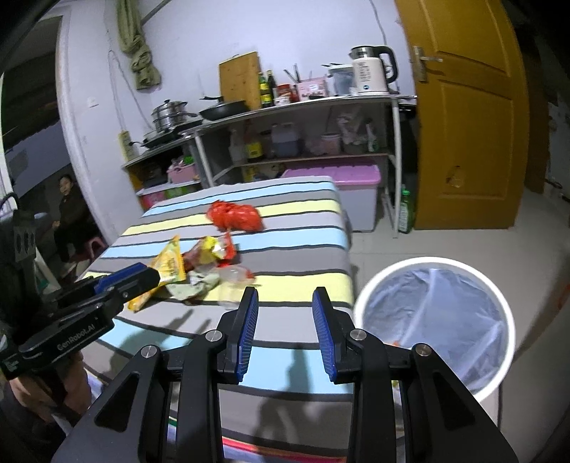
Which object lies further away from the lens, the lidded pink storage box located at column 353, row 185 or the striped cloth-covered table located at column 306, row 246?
lidded pink storage box
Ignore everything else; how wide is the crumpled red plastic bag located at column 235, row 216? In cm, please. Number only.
5.0
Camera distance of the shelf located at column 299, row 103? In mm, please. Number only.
825
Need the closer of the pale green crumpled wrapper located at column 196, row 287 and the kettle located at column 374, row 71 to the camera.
pale green crumpled wrapper
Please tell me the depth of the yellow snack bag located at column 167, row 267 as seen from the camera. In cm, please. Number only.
27.9
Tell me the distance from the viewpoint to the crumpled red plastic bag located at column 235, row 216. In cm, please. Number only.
38.0
